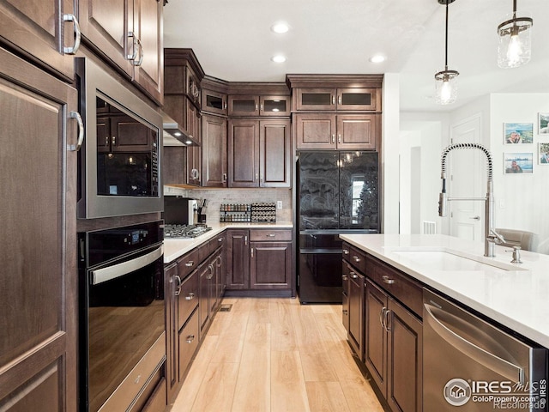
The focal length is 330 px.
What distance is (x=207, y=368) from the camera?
2.29 m

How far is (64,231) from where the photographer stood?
84cm

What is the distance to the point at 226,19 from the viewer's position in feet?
8.62

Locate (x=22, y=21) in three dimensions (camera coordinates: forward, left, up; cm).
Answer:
(69, 52, 38)

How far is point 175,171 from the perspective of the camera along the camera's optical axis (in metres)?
3.41

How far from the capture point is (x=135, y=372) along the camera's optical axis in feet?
4.17

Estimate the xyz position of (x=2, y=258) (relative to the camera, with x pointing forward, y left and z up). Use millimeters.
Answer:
(633, 522, -101)

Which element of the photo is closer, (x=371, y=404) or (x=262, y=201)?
(x=371, y=404)

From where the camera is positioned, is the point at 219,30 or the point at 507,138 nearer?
the point at 219,30

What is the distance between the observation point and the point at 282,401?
1906 mm

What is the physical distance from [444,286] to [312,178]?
2622 mm

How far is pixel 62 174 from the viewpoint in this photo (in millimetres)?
819

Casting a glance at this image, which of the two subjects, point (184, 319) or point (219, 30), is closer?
point (184, 319)

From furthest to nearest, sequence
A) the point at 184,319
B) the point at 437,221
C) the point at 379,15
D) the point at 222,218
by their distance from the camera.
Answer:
the point at 437,221 → the point at 222,218 → the point at 379,15 → the point at 184,319

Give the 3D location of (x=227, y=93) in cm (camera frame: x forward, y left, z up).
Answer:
(414, 59, 140)

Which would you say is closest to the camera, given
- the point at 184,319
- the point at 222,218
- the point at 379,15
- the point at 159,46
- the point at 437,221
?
the point at 159,46

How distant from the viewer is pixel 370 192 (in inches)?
145

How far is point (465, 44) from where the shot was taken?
10.2ft

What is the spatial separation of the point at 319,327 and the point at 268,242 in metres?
1.24

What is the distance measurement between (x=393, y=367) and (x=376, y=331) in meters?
0.28

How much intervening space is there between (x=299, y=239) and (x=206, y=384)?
197 centimetres

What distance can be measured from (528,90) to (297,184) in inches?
137

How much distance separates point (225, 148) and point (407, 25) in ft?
7.73
